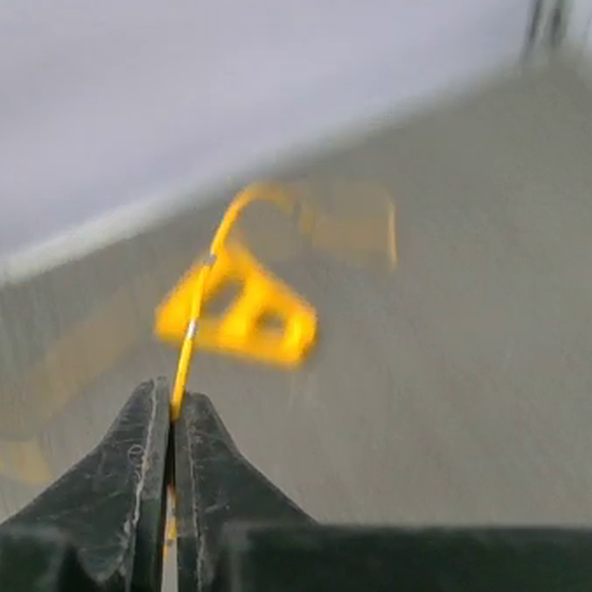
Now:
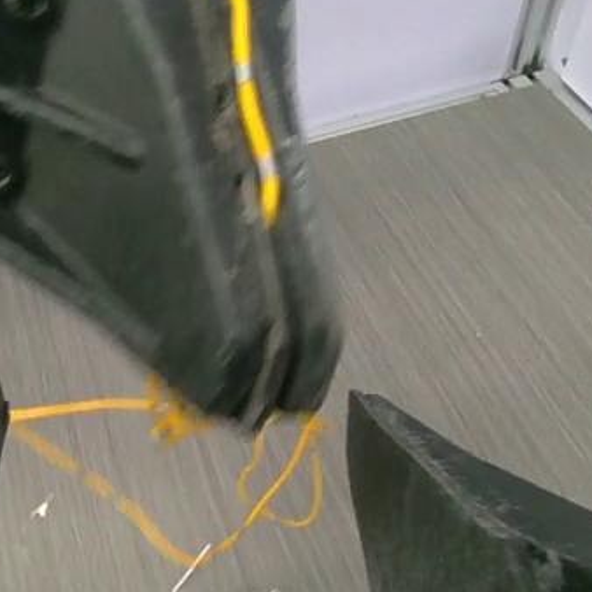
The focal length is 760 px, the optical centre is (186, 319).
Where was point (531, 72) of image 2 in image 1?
[555, 43]
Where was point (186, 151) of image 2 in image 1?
moved
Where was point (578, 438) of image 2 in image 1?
out of view
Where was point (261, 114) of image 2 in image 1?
moved
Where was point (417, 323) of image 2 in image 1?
[440, 354]
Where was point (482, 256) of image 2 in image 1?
[509, 268]
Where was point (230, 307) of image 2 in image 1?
moved
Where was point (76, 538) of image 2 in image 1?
out of view
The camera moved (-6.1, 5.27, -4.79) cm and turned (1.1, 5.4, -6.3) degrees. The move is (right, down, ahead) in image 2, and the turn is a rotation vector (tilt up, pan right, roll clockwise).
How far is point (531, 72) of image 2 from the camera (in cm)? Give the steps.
Same point in image 1: (555, 43)
Lens distortion: small
With the camera's turn undone = (555, 43) rotated by (-1.1, -5.4, 6.3) degrees = (494, 107)
Shift in x = 494 - 531 = -37 px
Pixels from centre = 494 - 186 = 308 px
Depth = (focal length * move right - pixels from centre * move ahead) / shift = (760 * (-6.1) - 308 * (-4.79)) / (-37) = (-4636 - (-1475.32)) / (-37) = -3160.68 / (-37) = 85.4 cm
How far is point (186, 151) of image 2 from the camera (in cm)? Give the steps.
Same point in image 1: it moved, so can't triangulate
Depth ≈ 9.5 cm
